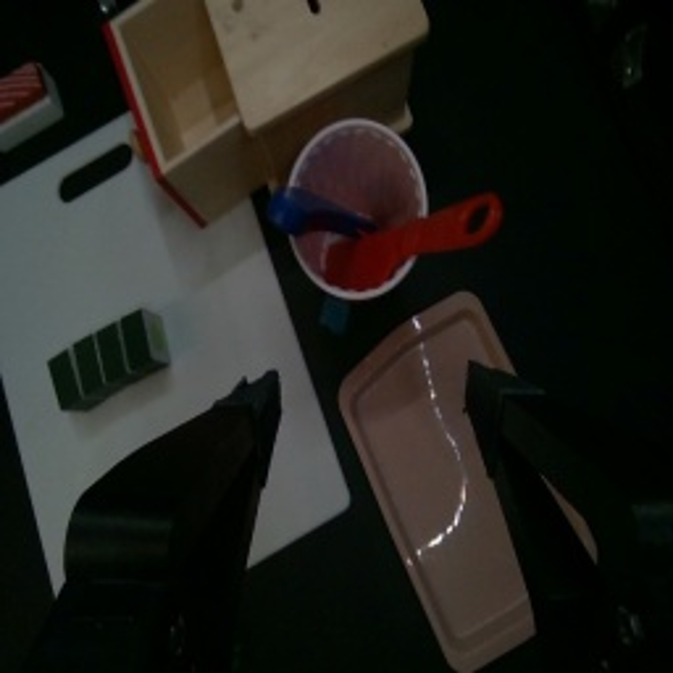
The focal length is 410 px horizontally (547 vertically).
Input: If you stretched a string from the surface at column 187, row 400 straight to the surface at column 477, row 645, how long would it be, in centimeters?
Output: About 30.4 cm.
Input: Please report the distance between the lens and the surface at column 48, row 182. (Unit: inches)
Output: About 16.1 in.
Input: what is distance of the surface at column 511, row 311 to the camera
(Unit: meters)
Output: About 0.387 m.
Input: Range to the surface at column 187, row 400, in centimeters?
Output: About 38.3 cm.
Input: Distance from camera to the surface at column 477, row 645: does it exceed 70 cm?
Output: Nope.
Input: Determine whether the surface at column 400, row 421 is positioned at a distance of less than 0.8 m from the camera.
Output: Yep.
